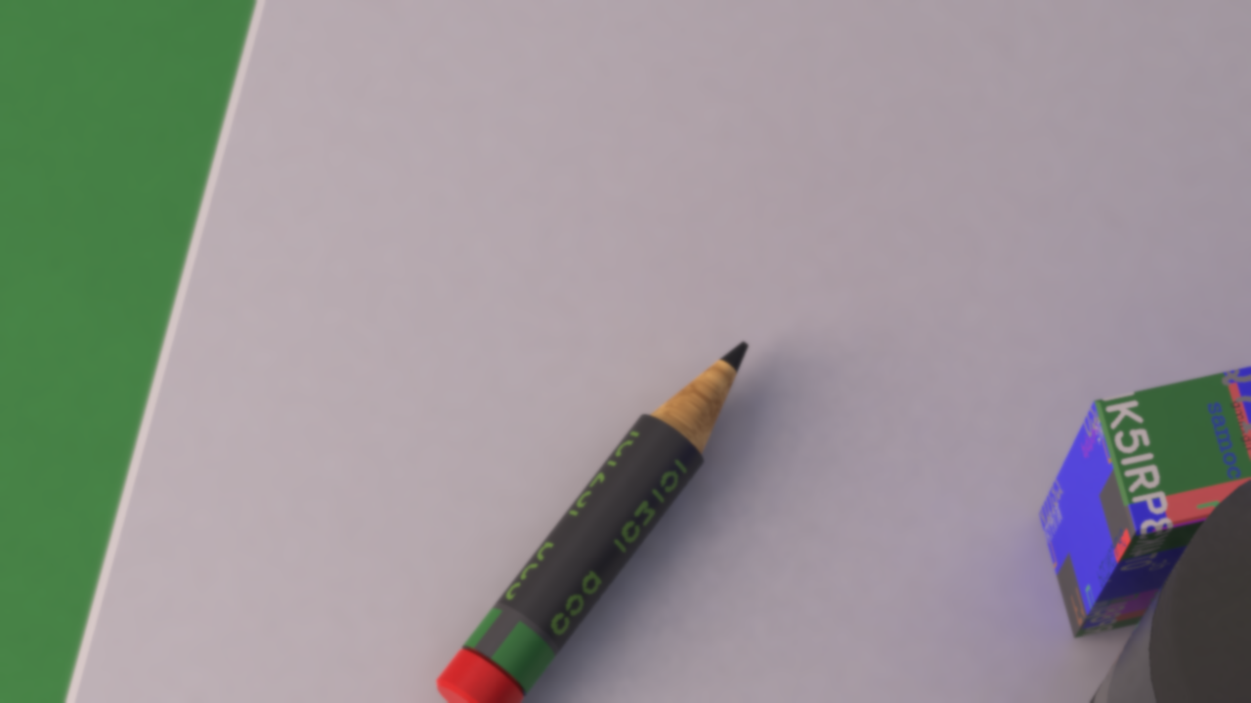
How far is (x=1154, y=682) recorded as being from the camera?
721 millimetres

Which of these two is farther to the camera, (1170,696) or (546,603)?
(546,603)

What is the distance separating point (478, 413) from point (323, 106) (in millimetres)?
73

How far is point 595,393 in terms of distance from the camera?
0.856 metres

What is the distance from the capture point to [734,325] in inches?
33.93

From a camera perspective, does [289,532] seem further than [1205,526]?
Yes

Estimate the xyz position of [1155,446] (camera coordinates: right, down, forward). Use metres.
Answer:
(0.097, 0.017, 0.777)

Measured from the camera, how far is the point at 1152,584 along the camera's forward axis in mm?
814

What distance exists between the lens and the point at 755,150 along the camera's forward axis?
87.4 centimetres

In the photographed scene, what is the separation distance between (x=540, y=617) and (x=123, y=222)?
2.955 feet

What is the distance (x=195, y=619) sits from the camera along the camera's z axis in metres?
0.838

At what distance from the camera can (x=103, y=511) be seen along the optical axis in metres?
1.663

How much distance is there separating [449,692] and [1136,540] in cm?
14.0

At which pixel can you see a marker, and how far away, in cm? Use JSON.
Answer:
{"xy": [589, 545], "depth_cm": 83.0}

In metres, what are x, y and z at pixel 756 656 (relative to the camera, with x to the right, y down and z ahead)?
(0.026, 0.060, 0.840)

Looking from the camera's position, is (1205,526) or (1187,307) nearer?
(1205,526)

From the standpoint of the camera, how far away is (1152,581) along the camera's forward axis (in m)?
0.812

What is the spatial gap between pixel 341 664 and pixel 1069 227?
17.4 cm
